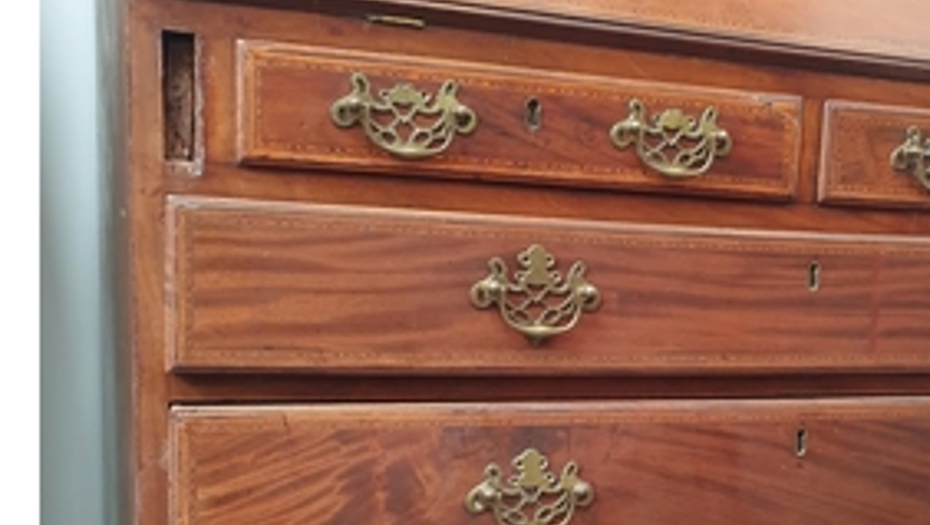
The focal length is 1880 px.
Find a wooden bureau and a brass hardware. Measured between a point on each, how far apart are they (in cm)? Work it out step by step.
Wooden bureau: pixel (618, 328), depth ≈ 149.9 cm
Brass hardware: pixel (403, 117), depth ≈ 139.7 cm
Gap across the image ≈ 21.7 cm
Depth gap = 149.9 − 139.7 = 10.2 cm
Distance = √(gap across the image² + depth gap²) = √(21.7² + 10.2²) = 24.0 cm
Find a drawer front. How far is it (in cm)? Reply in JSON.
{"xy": [664, 298], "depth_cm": 150.9}
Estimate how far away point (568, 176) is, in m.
1.459
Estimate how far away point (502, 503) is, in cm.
147.7
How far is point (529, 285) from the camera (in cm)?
145.4
